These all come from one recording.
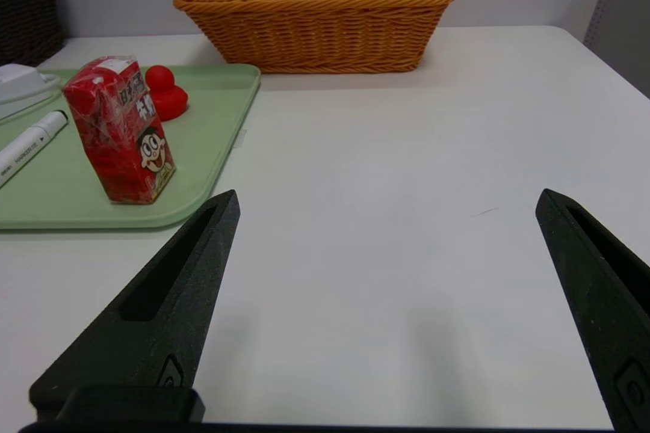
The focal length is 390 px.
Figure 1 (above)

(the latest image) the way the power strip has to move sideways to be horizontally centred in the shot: right.
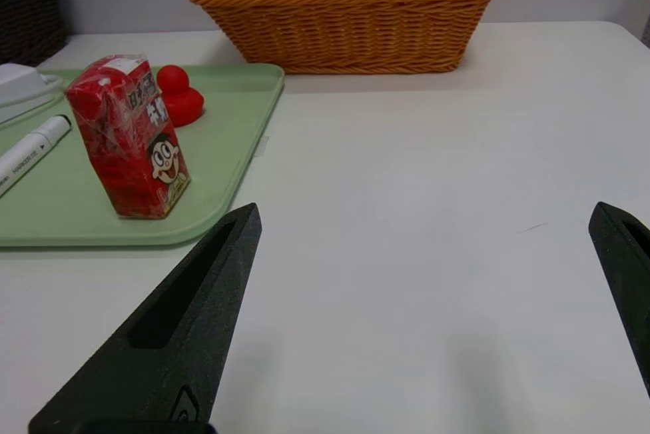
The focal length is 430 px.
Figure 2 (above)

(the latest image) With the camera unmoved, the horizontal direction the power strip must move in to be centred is right.
